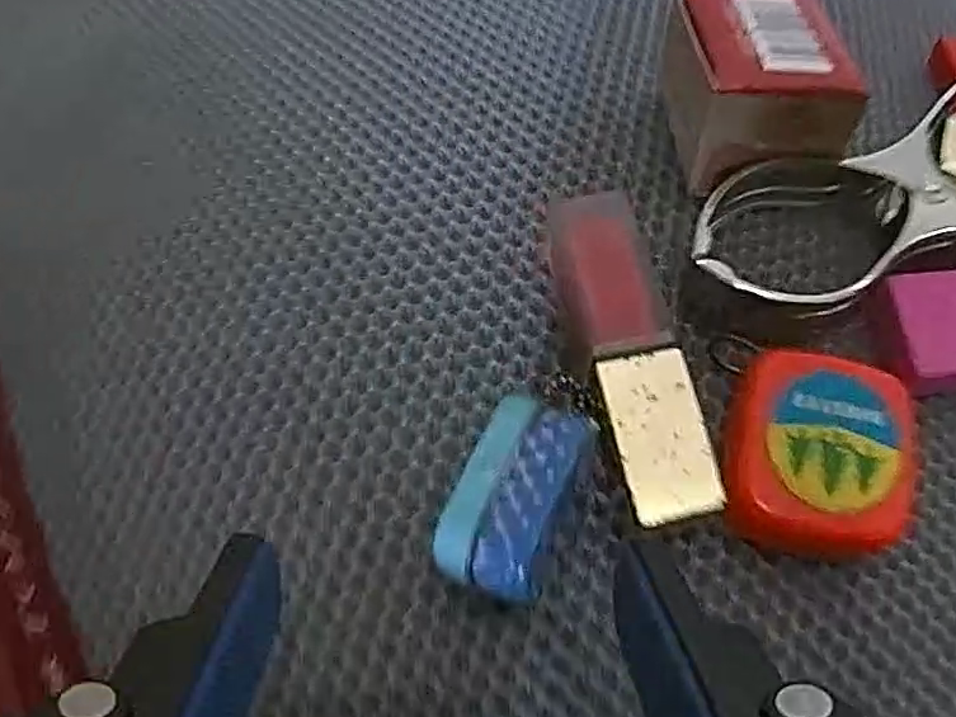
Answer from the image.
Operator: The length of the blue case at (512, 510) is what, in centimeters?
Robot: The actual length of the blue case at (512, 510) is close to 4.1 cm.
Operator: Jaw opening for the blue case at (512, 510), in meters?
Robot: The physical width of the blue case at (512, 510) comes out to 0.022 m.
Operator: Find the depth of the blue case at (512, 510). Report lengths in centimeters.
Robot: The estimated depth of the blue case at (512, 510) from the camera is 14.8 cm.
